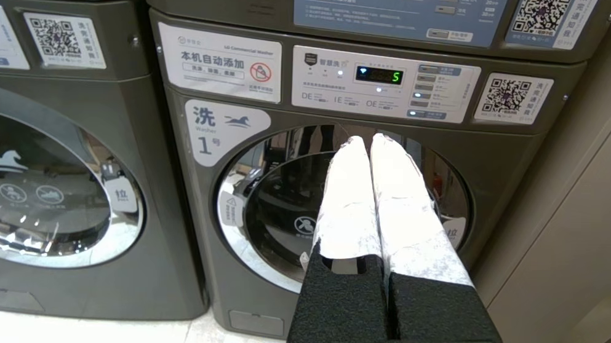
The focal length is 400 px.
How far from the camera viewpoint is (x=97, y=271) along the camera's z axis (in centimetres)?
107.3

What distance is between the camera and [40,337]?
123.2 cm

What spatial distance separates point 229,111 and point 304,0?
23.3 cm

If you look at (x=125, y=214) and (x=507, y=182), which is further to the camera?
(x=125, y=214)

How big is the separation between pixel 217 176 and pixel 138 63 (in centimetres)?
24.5

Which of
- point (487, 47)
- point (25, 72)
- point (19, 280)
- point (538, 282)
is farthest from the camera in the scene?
point (19, 280)

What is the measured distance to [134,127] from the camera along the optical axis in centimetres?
76.7

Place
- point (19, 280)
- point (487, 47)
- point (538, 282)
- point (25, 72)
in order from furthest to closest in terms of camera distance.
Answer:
point (19, 280), point (538, 282), point (25, 72), point (487, 47)

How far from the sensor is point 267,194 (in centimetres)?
81.3

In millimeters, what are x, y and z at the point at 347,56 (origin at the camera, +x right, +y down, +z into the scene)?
(63, -168, 580)

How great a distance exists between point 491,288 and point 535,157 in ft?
1.271

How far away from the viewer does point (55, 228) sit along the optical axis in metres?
0.975

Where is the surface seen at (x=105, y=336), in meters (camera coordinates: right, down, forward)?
(-0.592, 0.491, 1.241)

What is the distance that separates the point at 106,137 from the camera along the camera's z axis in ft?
2.560

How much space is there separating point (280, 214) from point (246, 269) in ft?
0.726

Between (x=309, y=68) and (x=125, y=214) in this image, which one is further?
(x=125, y=214)

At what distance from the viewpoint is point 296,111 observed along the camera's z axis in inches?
25.91

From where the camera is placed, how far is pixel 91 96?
0.717 m

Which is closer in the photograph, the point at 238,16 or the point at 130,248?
the point at 238,16

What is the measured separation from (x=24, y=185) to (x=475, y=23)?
0.929 m

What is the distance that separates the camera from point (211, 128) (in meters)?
0.713

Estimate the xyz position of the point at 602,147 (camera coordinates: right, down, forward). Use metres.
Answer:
(0.505, -0.040, 0.638)

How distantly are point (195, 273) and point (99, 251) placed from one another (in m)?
0.245
